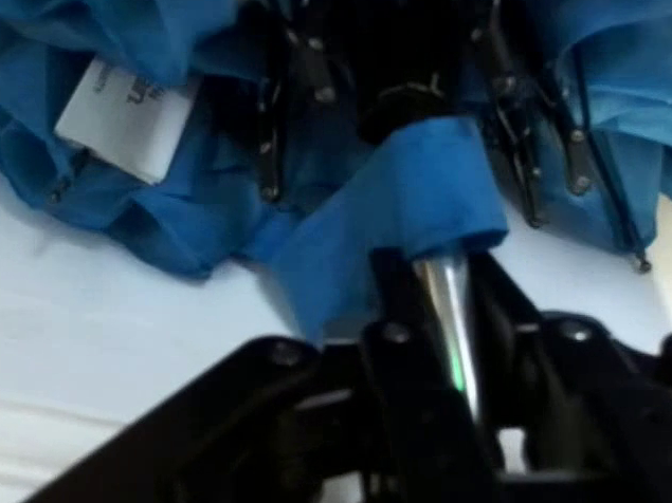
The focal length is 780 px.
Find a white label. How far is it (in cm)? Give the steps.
Location: (122, 118)
Opposite edges: (75, 92), (181, 134)
Apparent size = sqrt((181 - 75)**2 + (134 - 92)**2) = 114 px
True size ~ 2.7 cm
Distance from the camera = focal length * true size / apparent size = 780 * 2.7 / 114 = 18.5 cm
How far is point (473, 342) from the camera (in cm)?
14.6
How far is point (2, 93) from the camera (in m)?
0.19
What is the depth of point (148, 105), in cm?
18.8
